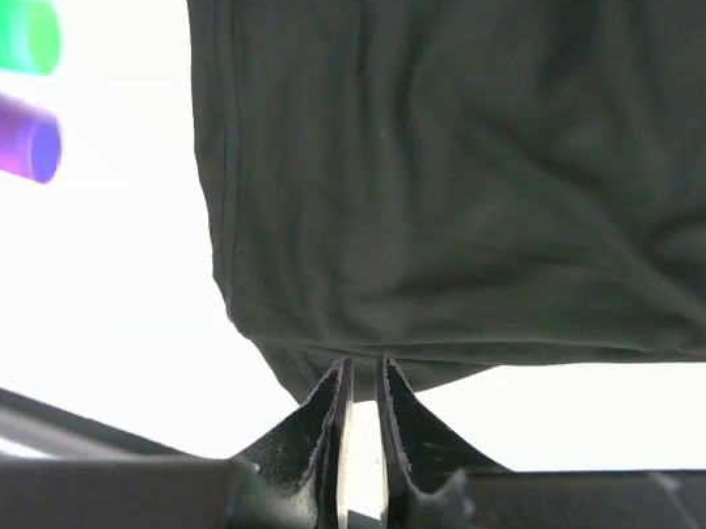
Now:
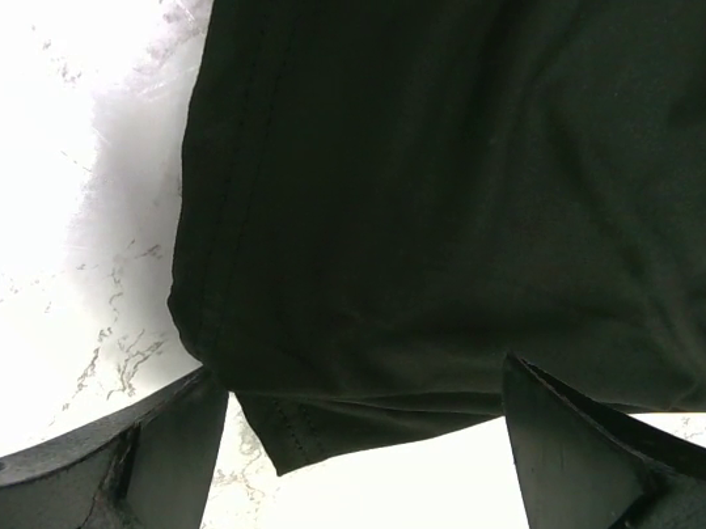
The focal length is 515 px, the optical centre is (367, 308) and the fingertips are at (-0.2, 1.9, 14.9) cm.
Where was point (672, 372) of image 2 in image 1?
[659, 313]
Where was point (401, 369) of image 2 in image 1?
[379, 323]
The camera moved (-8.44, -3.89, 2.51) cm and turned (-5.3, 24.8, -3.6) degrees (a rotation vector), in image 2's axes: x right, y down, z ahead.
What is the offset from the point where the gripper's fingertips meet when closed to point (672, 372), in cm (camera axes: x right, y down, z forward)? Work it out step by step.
Same point in image 1: (659, 313)
Lens distortion: small
With the camera's turn undone = (659, 313) rotated by (5.3, -24.8, 3.6) degrees = (411, 277)
Shift in x = 411 - 672 = -261 px
Pixels from centre = 411 - 367 = 44 px
Depth = (focal length * move right - pixels from centre * move ahead) / shift = (515 * (-8.44) - 44 * 2.51) / (-261) = (-4346.6 - 110.44) / (-261) = -4457.04 / (-261) = 17.1 cm
Right of the camera ~ 10.3 cm
Down from the camera ~ 2.2 cm
Offset = (right, down, depth) - fingertips = (10.3, 2.2, 17.1) - (-0.2, 1.9, 14.9) = (10.5, 0.3, 2.2) cm
Would the fingertips close on that exact spot? no
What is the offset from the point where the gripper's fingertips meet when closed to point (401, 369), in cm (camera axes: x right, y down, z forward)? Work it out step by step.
Same point in image 1: (379, 323)
Lens distortion: small
With the camera's turn undone = (379, 323) rotated by (5.3, -24.8, 3.6) degrees = (144, 267)
Shift in x = 144 - 401 = -257 px
Pixels from centre = 144 - 367 = -223 px
Depth = (focal length * move right - pixels from centre * move ahead) / shift = (515 * (-8.44) - (-223) * 2.51) / (-257) = (-4346.6 - (-559.73)) / (-257) = -3786.87 / (-257) = 14.7 cm
Right of the camera = (x - centre x) * depth / focal length = (401 - 367) * 14.7 / 515 = 1.0 cm
Down from the camera = (y - centre y) * depth / focal length = (369 - 308) * 14.7 / 515 = 1.7 cm
Offset = (right, down, depth) - fingertips = (1.0, 1.7, 14.7) - (-0.2, 1.9, 14.9) = (1.2, -0.2, -0.2) cm
Would the fingertips close on that exact spot? yes
